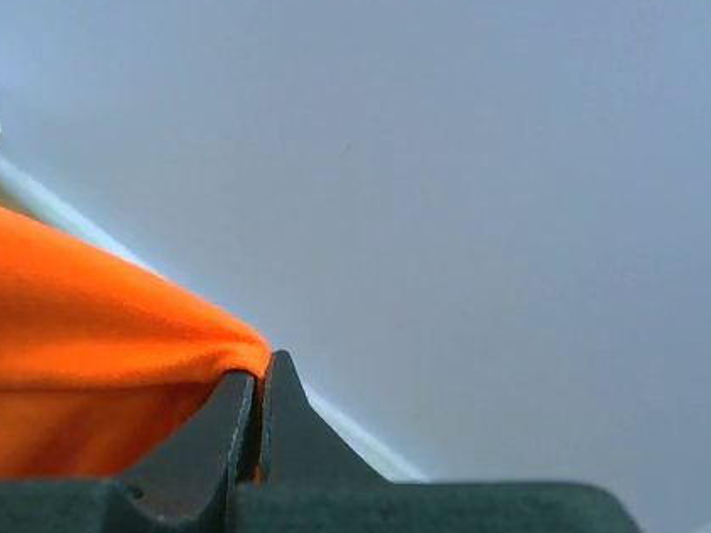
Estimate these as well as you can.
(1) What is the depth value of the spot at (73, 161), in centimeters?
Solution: ~88.5 cm
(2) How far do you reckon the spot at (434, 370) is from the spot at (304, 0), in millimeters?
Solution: ~431 mm
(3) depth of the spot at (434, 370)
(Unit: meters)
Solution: ~0.794 m
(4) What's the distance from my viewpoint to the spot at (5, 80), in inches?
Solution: ~34.3 in
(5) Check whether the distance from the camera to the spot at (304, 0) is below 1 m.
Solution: Yes
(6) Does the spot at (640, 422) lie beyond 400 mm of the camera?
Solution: Yes
